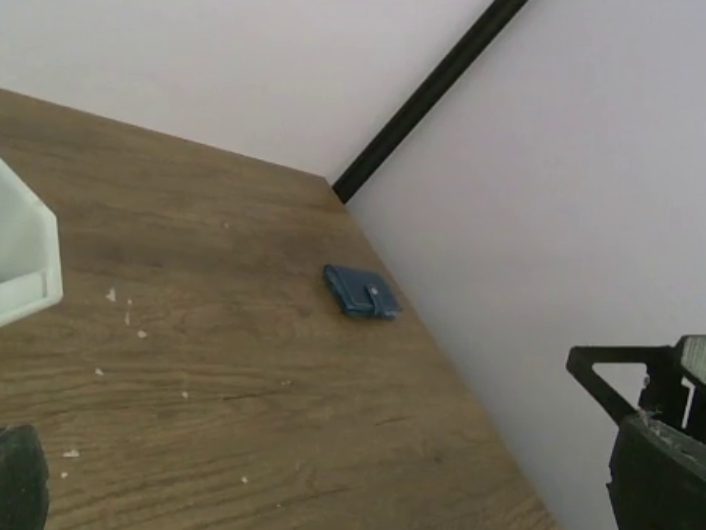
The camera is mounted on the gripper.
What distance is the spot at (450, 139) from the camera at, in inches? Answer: 38 in
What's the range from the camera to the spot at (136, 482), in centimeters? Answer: 43 cm
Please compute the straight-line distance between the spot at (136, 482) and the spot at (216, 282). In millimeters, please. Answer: 258 mm
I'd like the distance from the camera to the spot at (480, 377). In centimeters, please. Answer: 90 cm
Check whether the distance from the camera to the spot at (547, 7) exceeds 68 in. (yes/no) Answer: No
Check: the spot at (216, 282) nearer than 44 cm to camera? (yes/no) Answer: No
